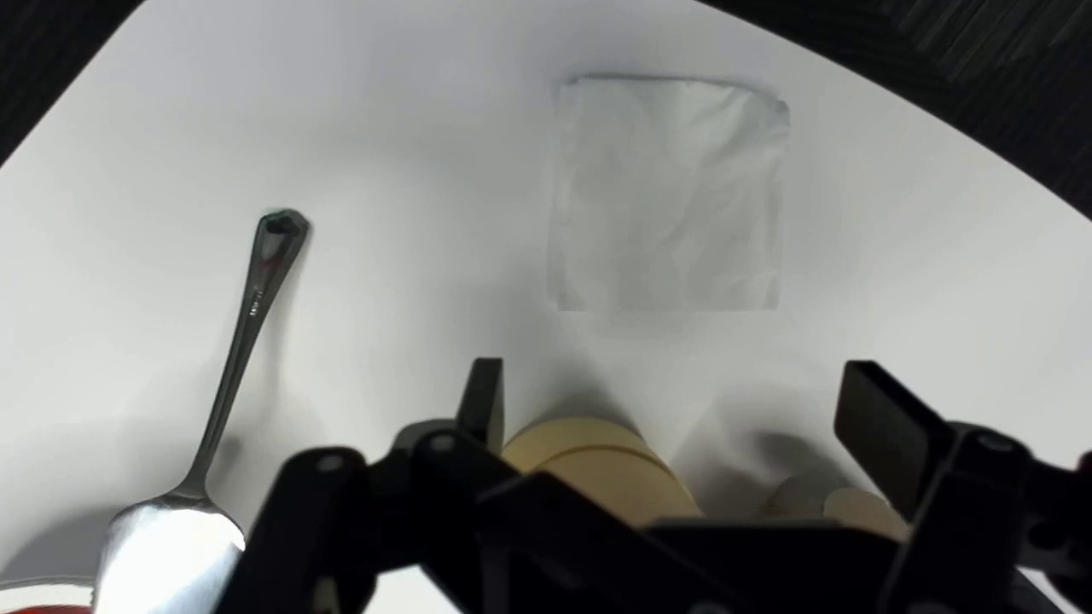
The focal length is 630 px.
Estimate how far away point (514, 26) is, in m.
0.280
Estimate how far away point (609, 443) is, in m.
0.266
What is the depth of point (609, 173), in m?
0.293
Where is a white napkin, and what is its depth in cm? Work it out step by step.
Position in the image: (665, 228)
Opposite edges: (661, 310), (675, 80)
Size in the image = √((675 − 661)² + (310 − 80)²) = 230 px
Physical size ≈ 10.8 cm
Distance from the camera = focal length × physical size / size in the image = 630 × 10.8 / 230 = 29.6 cm
